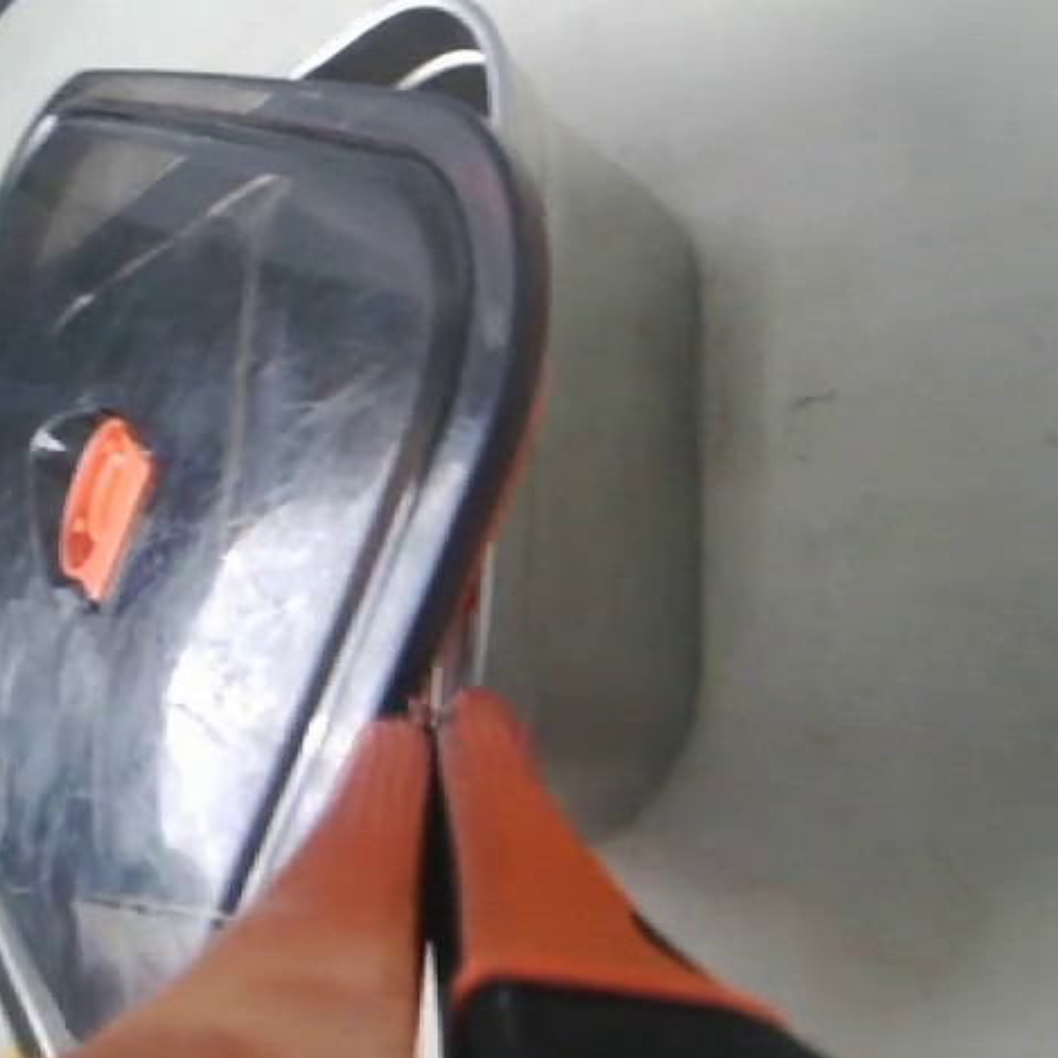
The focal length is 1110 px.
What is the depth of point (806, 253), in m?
0.190
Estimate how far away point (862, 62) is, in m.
0.191
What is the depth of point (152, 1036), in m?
0.063
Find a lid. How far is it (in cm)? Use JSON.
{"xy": [210, 450], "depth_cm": 16.4}
